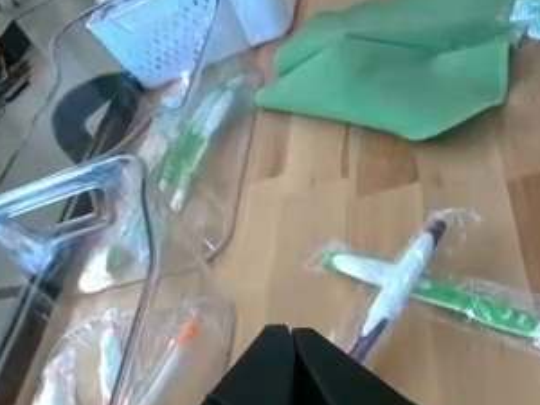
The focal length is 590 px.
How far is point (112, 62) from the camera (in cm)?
59.1
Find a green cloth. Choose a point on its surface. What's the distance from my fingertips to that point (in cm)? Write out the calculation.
Where the fingertips would meet: at (293, 364), depth ≈ 11.0 cm
Green cloth: at (393, 62), depth ≈ 39.2 cm
Ahead = object depth - fingertip depth = 39.2 - 11.0 = 28.2 cm
Right of the fingertips ≈ 9.4 cm
Down from the fingertips ≈ -15.4 cm
Distance = sqrt(ahead^2 + right^2 + down^2) = sqrt(28.2^2 + 9.4^2 + (-15.4)^2) = 33.5 cm
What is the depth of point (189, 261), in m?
0.388
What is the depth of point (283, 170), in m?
0.403
